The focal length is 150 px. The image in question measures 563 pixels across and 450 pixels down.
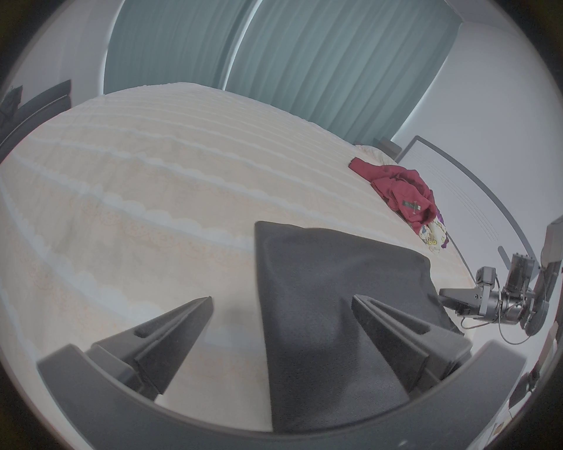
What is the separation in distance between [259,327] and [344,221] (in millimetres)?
189

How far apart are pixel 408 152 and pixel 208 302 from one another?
174.3 centimetres

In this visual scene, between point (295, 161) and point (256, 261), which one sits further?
point (295, 161)

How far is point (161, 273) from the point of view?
0.085 metres

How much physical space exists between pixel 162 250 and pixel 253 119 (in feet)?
1.629

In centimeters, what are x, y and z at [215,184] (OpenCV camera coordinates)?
(-7.5, -4.7, 16.5)

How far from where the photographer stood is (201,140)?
0.219 metres

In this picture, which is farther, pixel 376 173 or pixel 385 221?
pixel 376 173

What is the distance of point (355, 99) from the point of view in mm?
1085

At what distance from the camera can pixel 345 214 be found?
9.43 inches

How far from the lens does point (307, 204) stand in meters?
0.211

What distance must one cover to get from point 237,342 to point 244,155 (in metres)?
0.248

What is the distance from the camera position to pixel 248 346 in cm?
7.9

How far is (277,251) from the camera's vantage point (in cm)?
11.5

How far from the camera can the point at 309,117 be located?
1231 mm

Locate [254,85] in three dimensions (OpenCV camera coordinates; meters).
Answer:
(-0.225, -1.207, 1.016)

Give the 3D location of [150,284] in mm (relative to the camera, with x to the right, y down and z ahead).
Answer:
(-86, 39, 77)

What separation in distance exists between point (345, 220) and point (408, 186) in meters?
0.308

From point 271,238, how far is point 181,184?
116 millimetres

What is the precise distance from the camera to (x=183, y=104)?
334 millimetres

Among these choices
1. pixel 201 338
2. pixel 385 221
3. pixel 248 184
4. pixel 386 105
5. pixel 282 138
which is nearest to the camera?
pixel 201 338

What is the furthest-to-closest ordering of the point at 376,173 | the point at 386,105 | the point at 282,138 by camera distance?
1. the point at 386,105
2. the point at 376,173
3. the point at 282,138

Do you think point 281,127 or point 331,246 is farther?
point 281,127
